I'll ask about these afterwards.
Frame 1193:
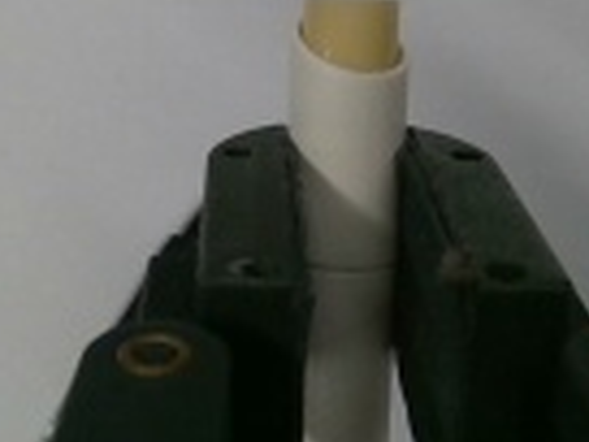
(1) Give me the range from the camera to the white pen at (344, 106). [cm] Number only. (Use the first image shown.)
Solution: 9.1
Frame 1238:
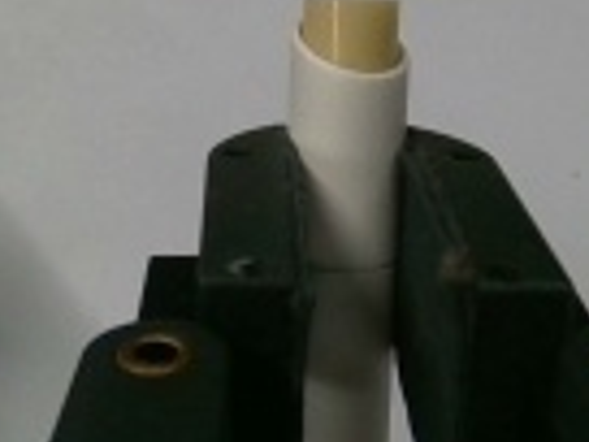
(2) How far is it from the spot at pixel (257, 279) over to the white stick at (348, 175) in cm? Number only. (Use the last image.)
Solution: 2.4
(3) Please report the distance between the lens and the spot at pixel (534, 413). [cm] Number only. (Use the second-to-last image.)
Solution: 7.6
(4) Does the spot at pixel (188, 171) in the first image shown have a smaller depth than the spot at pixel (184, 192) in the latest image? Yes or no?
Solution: Yes.
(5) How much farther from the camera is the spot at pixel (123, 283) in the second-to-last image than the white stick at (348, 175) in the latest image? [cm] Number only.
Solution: 8.7
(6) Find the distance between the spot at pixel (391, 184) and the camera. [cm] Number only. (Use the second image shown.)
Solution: 9.5
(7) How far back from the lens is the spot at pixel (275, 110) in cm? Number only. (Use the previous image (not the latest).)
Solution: 18.5
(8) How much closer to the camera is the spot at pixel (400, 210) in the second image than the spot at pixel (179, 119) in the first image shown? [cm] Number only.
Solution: 8.9
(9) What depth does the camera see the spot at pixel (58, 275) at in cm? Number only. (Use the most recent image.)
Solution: 28.4
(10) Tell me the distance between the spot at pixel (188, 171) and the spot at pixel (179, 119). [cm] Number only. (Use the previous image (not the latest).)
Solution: 1.1
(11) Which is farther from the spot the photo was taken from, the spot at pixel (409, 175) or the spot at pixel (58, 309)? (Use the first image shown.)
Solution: spot at pixel (58, 309)
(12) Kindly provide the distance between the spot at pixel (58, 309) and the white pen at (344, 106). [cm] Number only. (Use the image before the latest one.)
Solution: 10.7
